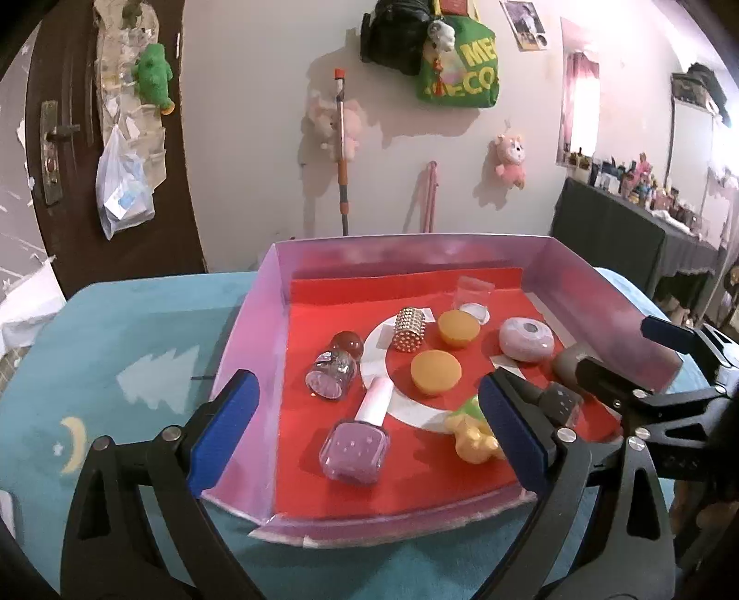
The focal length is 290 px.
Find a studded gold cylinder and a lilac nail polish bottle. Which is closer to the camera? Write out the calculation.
Studded gold cylinder: at (409, 321), depth ≈ 22.7 cm
Lilac nail polish bottle: at (355, 448), depth ≈ 13.8 cm
Compare the depths: 13.8 < 22.7
Closer: lilac nail polish bottle
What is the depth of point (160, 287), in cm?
31.0
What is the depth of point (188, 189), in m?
1.023
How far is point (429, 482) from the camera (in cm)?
13.7
